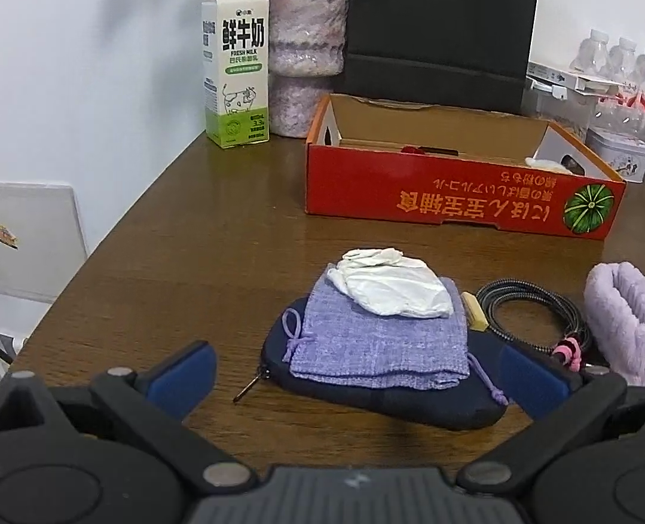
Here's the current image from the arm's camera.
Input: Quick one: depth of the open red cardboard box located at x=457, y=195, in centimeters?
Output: 40.2 centimeters
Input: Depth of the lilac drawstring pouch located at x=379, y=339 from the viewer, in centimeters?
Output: 23.6 centimeters
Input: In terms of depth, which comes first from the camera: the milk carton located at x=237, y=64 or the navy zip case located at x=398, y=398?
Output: the navy zip case
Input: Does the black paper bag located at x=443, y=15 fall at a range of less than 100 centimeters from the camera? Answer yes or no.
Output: yes
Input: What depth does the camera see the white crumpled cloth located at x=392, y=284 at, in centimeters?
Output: 28.1 centimeters
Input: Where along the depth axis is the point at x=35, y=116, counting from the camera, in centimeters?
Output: 74.8 centimeters
